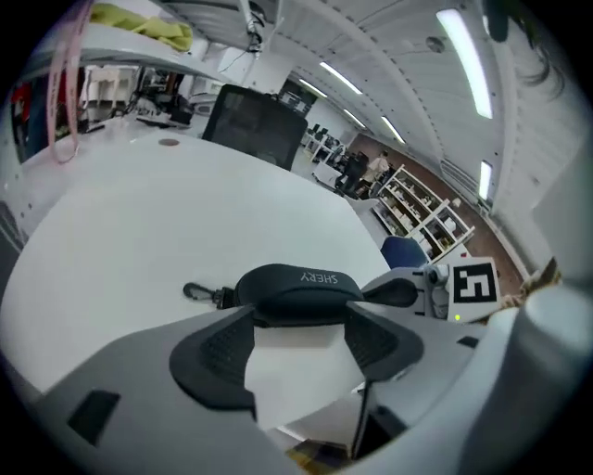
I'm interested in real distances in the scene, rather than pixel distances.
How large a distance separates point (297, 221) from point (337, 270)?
0.458 ft

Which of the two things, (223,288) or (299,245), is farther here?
(299,245)

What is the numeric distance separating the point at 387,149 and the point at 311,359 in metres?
6.235

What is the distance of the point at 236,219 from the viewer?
0.225 meters

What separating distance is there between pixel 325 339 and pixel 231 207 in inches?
10.11

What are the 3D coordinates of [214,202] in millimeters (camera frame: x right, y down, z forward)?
(-146, -58, 220)

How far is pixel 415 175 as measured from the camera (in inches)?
134.92

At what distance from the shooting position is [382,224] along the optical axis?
14.028ft

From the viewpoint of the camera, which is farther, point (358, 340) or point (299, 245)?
point (299, 245)

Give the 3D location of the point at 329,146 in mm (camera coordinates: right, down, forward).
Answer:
(1050, -3036, 4218)

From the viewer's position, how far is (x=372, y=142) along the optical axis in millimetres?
4701

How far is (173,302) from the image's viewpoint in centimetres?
10.6

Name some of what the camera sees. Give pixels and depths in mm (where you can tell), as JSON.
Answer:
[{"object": "small clip", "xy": [195, 292], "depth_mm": 126}, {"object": "dark monitor", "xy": [255, 121], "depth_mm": 566}, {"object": "black zipped glasses case", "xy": [302, 290]}]

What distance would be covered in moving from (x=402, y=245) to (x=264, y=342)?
1.295 metres

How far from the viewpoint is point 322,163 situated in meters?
3.223

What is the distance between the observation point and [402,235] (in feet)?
12.039

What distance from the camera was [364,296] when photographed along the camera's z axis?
200mm

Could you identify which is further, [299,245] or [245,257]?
[299,245]
